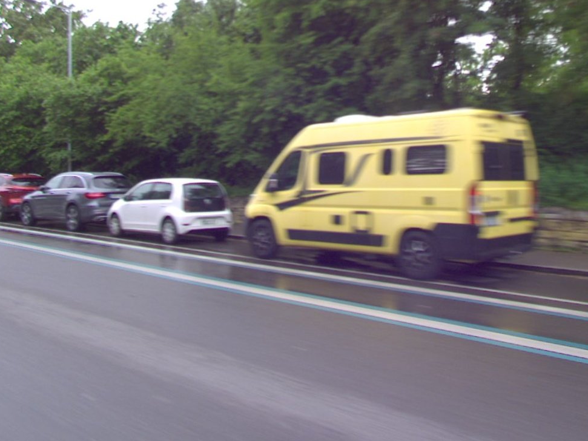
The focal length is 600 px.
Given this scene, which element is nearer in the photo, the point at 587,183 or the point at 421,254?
the point at 421,254

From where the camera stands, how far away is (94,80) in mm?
22602

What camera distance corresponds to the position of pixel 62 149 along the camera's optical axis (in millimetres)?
26575

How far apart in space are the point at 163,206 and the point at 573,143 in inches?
375

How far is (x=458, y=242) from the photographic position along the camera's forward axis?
8.44m

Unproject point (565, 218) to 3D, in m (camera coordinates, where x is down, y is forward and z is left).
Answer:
(-0.03, 11.41, -5.21)

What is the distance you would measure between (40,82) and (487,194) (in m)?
22.8

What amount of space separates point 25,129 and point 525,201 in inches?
960

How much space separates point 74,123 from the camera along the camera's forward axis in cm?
2303

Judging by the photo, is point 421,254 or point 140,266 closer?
point 421,254

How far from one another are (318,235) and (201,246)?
4631 mm

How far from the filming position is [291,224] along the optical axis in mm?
10756

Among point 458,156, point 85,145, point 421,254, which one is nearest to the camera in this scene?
point 458,156

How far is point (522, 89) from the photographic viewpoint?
1483 centimetres

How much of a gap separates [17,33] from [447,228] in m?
36.7

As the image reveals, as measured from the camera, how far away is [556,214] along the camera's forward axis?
1140cm

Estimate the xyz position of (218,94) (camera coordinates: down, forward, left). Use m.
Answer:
(-3.94, 19.34, 2.43)

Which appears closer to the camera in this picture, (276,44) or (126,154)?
(276,44)

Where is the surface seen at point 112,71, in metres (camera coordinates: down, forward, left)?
(-5.44, 22.55, 6.78)

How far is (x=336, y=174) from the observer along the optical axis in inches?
418

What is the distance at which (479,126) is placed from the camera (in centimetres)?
836

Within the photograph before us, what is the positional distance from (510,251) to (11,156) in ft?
79.3

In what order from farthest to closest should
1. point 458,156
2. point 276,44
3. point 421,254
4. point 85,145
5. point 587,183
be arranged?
point 85,145 > point 276,44 > point 587,183 > point 421,254 > point 458,156
